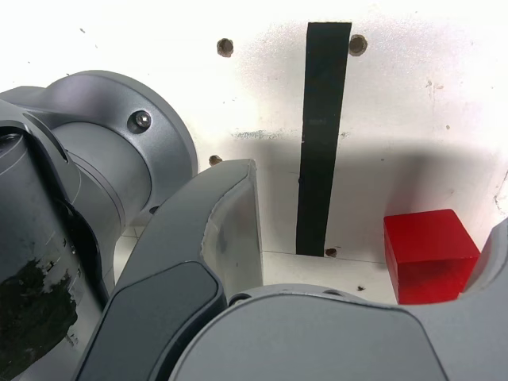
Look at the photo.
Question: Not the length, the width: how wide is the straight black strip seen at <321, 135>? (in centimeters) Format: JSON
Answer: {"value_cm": 2}

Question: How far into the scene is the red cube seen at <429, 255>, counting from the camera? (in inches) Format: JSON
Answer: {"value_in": 6}

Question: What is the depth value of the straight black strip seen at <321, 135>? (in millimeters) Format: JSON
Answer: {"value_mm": 173}

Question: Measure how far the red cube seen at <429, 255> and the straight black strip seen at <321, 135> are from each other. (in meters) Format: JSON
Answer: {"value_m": 0.09}

